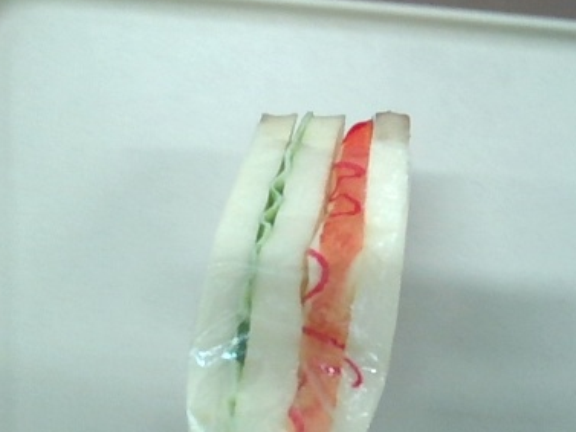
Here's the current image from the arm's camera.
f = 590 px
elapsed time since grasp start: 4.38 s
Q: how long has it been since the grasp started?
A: 4.38 s
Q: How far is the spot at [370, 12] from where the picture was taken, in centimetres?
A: 25.7
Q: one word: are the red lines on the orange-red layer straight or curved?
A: Curved
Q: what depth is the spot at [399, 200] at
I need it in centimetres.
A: 15.1
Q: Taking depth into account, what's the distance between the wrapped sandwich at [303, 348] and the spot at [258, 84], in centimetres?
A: 15.9
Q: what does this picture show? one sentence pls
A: A sandwich-like item in clear plastic wrap, with white bread-like layers and green and orange-red fillings, against a plain pale surface.
